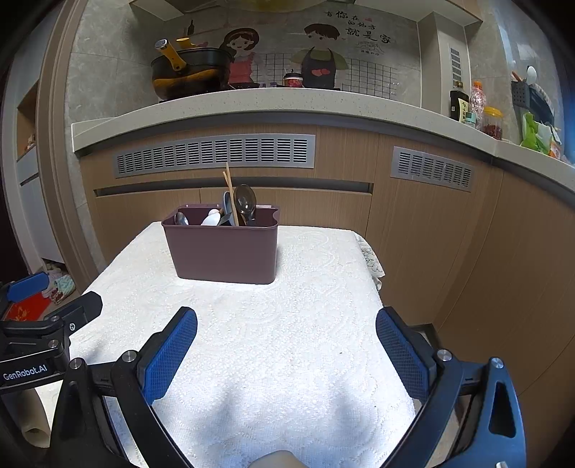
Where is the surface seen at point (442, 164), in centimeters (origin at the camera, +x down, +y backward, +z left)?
(-21.1, -45.1, -41.5)

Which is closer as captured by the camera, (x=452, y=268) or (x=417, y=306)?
(x=452, y=268)

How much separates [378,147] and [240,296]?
0.441m

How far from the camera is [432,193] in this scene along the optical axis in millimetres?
491

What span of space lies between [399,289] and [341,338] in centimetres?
49.0

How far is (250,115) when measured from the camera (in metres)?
0.437

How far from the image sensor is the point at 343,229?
0.559 m

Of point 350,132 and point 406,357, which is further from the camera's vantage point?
point 350,132

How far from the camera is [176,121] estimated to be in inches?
17.32

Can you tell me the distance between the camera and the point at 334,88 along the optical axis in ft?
2.708

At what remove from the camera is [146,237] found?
483 millimetres

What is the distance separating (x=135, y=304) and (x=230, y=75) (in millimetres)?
1044

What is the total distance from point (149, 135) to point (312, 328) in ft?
1.940

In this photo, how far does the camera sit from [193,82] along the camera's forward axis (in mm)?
537

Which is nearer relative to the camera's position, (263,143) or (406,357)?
(406,357)

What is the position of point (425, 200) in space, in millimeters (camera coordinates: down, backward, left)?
(-118, -503, -374)

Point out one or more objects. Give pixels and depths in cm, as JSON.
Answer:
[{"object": "metal spoon", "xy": [245, 202], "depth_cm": 35.8}, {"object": "chopsticks", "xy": [230, 191], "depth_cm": 35.0}, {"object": "white spoon", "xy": [211, 219], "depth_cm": 31.7}]

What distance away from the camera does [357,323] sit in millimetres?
286
